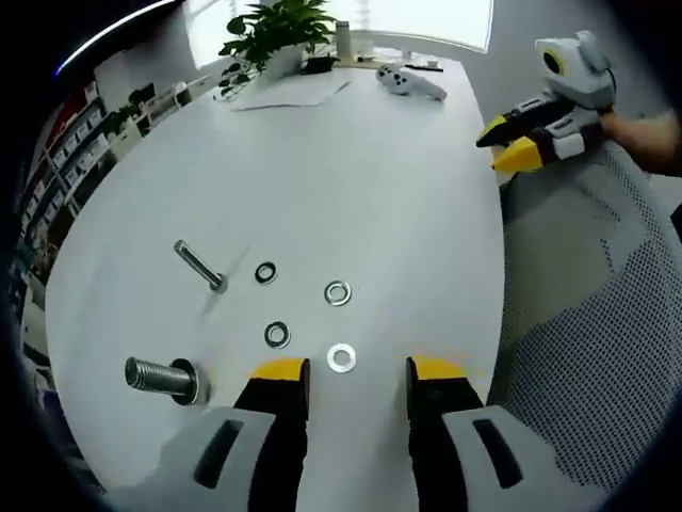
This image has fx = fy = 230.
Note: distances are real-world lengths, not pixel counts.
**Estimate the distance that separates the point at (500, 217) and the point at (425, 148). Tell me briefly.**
About 13.4 cm.

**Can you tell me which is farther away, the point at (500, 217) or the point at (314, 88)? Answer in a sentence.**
The point at (314, 88) sits farther back.

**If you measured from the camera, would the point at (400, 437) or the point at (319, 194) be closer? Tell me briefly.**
Closer: the point at (400, 437)

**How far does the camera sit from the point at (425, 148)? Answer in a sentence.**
It's about 26.2 cm away.

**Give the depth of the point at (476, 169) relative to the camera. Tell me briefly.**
24.1 cm.

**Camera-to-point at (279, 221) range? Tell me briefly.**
20.2 cm from the camera.

